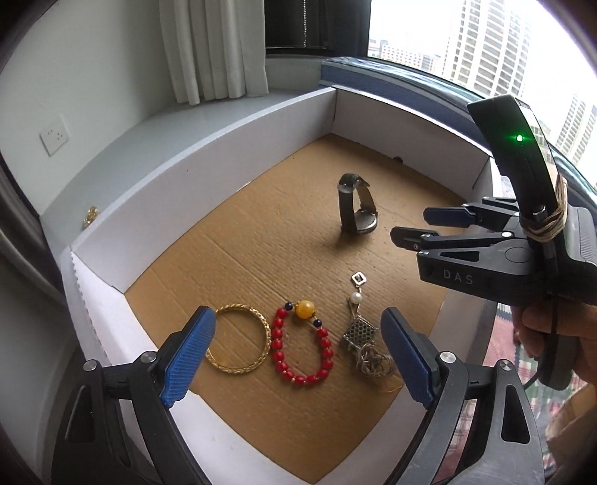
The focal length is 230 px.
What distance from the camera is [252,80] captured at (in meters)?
0.557

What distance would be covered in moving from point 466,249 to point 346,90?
355 millimetres

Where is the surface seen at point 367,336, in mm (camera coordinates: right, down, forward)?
(64, 81, 191)

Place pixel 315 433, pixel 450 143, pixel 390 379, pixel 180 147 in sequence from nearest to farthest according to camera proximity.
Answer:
pixel 315 433, pixel 390 379, pixel 450 143, pixel 180 147

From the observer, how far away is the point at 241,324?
0.676 ft

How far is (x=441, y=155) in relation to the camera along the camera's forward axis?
303mm

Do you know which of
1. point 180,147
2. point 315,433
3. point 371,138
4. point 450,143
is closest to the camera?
point 315,433

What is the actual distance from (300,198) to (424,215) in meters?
0.159

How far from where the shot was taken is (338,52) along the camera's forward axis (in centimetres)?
54.3

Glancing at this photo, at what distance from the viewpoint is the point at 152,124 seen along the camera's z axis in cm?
54.3

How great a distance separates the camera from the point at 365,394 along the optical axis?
167 mm

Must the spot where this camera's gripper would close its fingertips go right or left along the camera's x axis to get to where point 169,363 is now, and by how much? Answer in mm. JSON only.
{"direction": "left", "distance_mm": 45}

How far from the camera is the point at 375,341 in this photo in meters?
0.188

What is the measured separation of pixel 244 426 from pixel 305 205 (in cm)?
26.0

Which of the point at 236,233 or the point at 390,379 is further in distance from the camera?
the point at 236,233

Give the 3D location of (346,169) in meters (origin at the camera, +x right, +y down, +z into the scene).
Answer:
(0.078, -0.122, 0.341)

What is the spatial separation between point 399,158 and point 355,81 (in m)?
0.341

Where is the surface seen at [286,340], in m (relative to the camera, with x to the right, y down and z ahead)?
(-0.009, 0.085, 0.197)

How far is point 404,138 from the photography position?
328 millimetres

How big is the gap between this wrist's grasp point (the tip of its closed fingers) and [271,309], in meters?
0.091

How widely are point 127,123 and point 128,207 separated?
0.663 metres

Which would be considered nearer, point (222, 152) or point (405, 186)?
point (222, 152)

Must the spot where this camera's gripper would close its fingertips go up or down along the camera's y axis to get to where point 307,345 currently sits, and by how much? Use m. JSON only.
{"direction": "down", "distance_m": 0.054}

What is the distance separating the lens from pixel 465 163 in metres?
0.283

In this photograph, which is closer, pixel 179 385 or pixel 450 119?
pixel 179 385

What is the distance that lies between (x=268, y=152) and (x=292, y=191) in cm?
7.2

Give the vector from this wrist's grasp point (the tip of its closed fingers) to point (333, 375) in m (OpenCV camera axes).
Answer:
(0.033, 0.078, 0.048)
